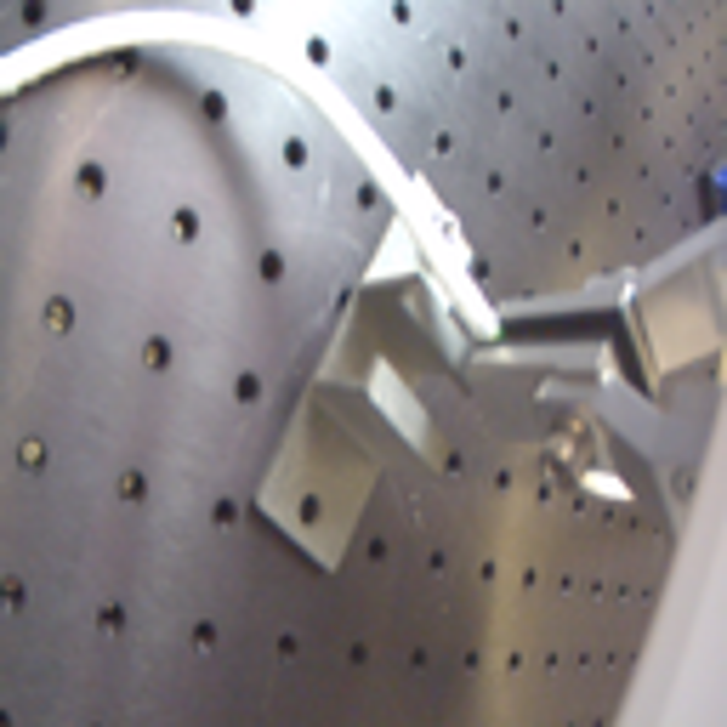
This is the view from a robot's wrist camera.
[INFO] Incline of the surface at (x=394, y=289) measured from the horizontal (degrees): 87
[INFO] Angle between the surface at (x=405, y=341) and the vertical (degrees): 6
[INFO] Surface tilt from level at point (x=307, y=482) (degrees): 1
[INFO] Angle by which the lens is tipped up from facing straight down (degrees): 35
